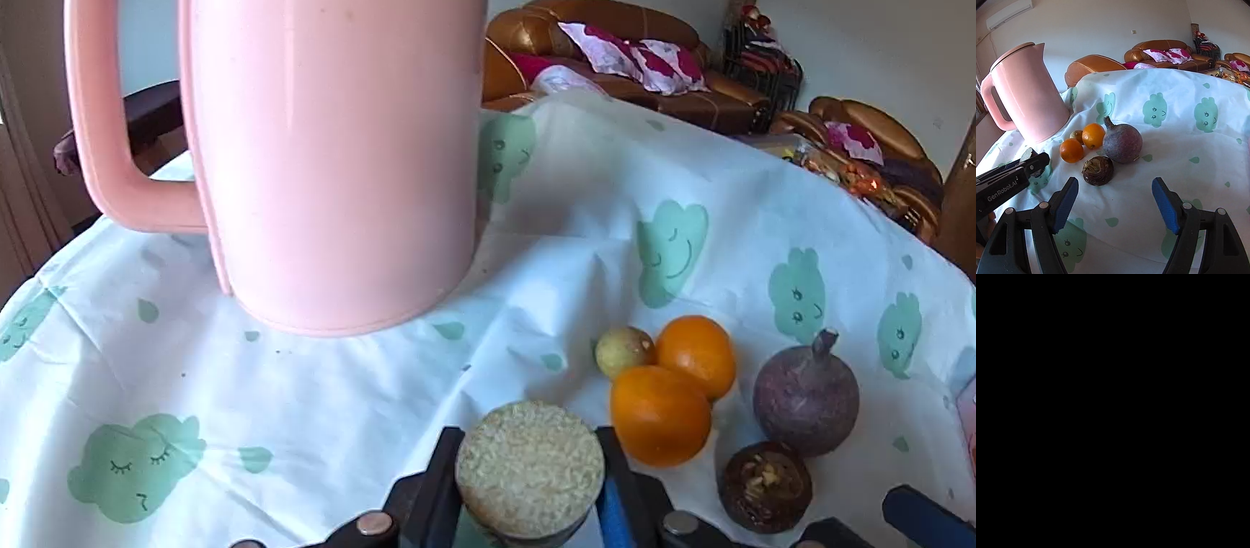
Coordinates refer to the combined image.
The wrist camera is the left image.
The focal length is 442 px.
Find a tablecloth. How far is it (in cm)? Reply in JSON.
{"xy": [181, 399], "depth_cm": 14.2}
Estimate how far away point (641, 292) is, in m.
0.226
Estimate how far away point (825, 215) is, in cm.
23.9
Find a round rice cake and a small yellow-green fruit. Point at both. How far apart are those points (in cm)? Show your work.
Round rice cake: at (530, 468), depth ≈ 9.6 cm
Small yellow-green fruit: at (624, 349), depth ≈ 17.1 cm
Gap in the image plane ≈ 4.4 cm
Depth gap = 17.1 - 9.6 = 7.5 cm
Distance = √(gap in the image plane² + depth gap²) = √(4.4² + 7.5²) = 8.7 cm
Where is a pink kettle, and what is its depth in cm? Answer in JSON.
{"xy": [323, 83], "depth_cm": 11.6}
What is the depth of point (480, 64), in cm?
16.5
